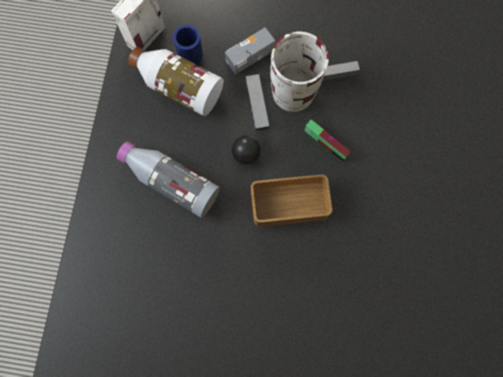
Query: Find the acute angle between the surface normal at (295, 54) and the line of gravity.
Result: 87°
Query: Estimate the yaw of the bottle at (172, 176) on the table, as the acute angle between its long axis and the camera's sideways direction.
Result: 31°
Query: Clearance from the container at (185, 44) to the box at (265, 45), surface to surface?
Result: 36 millimeters
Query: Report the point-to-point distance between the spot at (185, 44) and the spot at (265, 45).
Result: 127 millimeters
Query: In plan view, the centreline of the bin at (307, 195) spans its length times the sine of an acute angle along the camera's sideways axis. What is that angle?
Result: 84°
